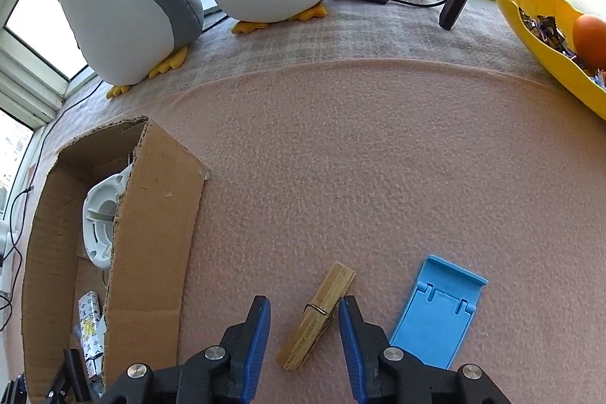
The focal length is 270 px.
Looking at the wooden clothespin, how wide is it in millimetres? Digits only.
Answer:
14
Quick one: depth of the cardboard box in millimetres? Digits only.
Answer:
116
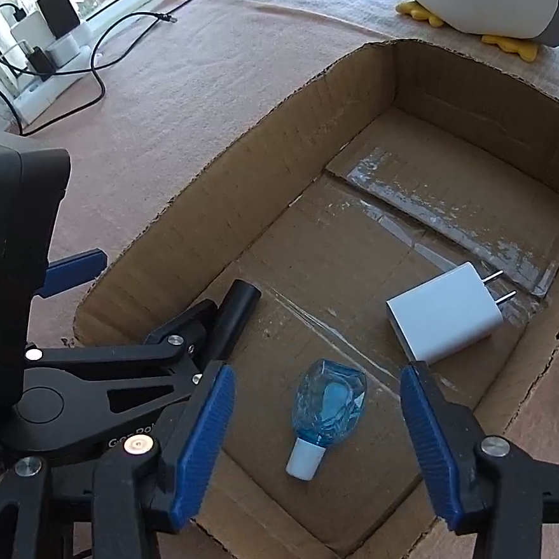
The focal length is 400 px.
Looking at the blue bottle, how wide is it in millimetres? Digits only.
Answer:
28
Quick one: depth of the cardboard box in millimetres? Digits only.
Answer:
240
